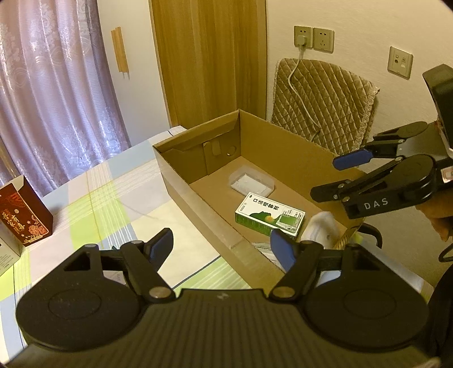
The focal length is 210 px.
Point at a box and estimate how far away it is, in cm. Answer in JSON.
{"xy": [263, 215], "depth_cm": 35.0}
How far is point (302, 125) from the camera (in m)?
0.76
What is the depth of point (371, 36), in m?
0.42
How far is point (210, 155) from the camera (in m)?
0.45
